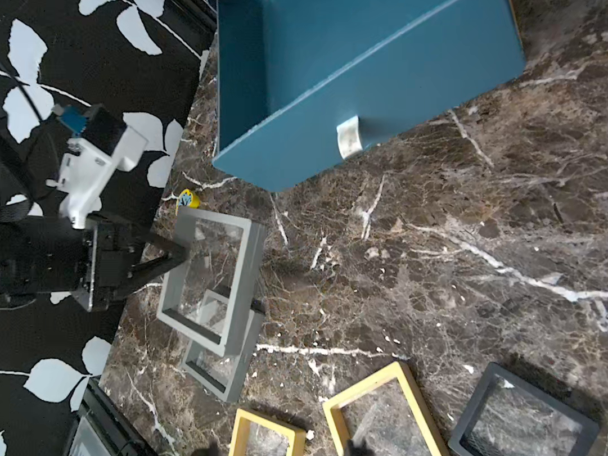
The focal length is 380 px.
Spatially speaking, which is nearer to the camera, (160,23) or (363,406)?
(363,406)

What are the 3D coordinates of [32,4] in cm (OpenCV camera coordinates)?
(-43.1, -33.0, 58.1)

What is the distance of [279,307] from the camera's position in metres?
0.46

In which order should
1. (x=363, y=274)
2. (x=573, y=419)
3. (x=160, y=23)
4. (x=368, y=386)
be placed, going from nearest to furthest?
(x=573, y=419) → (x=368, y=386) → (x=363, y=274) → (x=160, y=23)

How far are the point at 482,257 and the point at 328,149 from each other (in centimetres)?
17.3

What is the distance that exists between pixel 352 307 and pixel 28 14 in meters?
0.65

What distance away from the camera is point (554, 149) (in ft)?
1.10

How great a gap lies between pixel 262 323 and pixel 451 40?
36.2 cm

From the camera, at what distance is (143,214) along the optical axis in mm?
738

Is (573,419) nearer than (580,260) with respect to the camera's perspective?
Yes

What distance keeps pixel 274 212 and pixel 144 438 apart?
0.38 meters

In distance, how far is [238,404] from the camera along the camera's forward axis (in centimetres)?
45.5

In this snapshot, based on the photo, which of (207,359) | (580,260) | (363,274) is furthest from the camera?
(207,359)

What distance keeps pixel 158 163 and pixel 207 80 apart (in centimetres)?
18.1

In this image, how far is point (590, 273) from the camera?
29.2 centimetres

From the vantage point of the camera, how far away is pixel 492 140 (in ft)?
1.21

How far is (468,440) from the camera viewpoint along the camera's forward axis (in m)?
0.30

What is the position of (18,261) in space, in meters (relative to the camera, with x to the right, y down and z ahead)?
(-0.194, 0.021, 0.241)

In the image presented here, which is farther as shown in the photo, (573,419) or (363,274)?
(363,274)

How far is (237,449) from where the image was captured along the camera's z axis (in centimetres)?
41.8

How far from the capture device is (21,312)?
23.69 inches

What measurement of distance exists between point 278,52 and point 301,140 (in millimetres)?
130

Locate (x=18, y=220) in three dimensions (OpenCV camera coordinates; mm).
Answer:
(-199, -5, 248)
